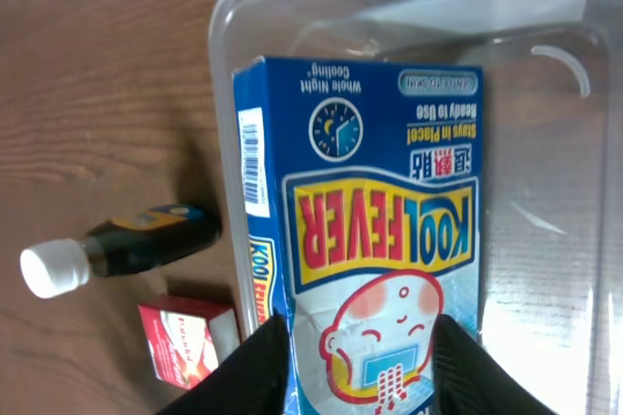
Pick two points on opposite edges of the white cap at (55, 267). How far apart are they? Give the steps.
Physical span ≈ 2.9 cm
Opposite edges: (47, 242), (63, 292)
Span in the image = √((63 − 47)² + (292 − 242)²) = 52 px
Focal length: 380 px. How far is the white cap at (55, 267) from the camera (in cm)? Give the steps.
Distance = focal length × physical span ÷ span in the image = 380 × 2.9 ÷ 52 = 21.2 cm
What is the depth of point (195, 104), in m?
0.27
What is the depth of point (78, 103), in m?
0.34
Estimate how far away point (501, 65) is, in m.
0.17
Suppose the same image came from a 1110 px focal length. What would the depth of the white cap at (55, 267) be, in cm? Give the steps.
Distance = focal length × physical span ÷ span in the image = 1110 × 2.9 ÷ 52 = 61.9 cm
